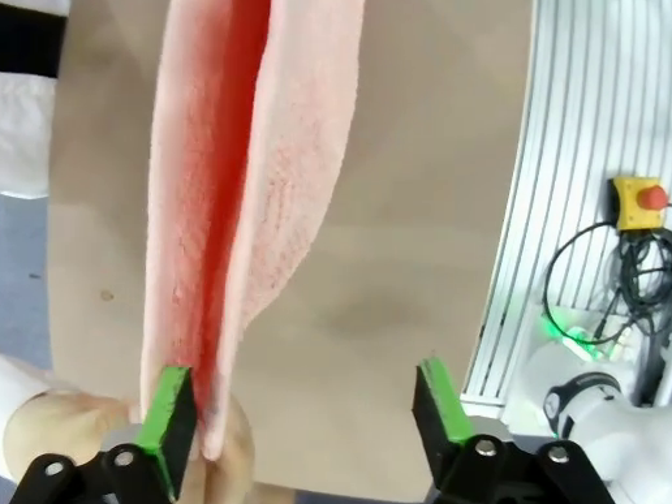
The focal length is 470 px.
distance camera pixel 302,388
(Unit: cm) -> About 61.2 centimetres
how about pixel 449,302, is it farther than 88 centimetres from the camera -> Nope
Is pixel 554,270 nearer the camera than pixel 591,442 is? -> Nope
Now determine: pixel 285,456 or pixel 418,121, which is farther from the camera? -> Pixel 285,456
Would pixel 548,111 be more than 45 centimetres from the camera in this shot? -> Yep
